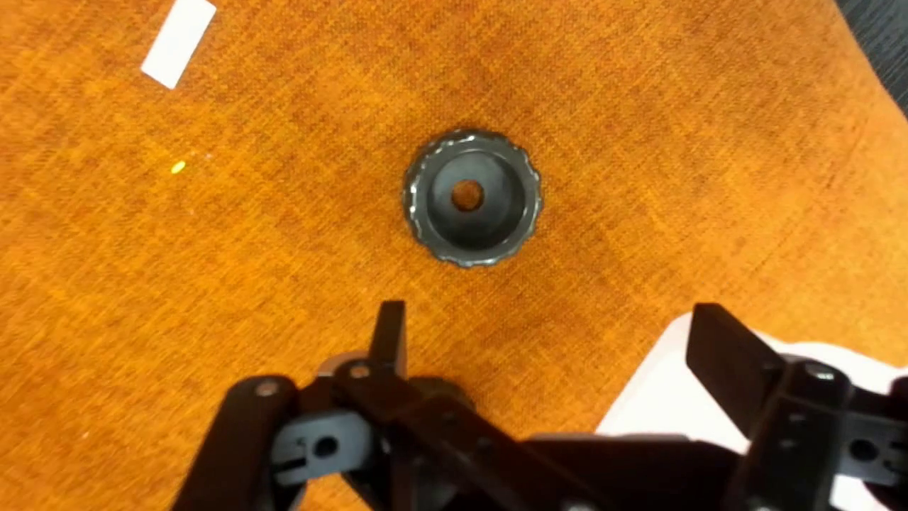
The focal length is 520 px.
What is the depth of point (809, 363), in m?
0.121
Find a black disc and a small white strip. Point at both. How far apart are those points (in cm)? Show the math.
Black disc: at (418, 201), depth ≈ 23.2 cm
Small white strip: at (176, 42), depth ≈ 21.1 cm
Difference across the image ≈ 11.5 cm
Depth difference = 23.2 - 21.1 = 2.1 cm
Straight-line distance = sqrt(difference across the image^2 + depth difference^2) = sqrt(11.5^2 + 2.1^2) = 11.7 cm
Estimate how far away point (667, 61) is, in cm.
24.4
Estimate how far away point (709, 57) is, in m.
0.247
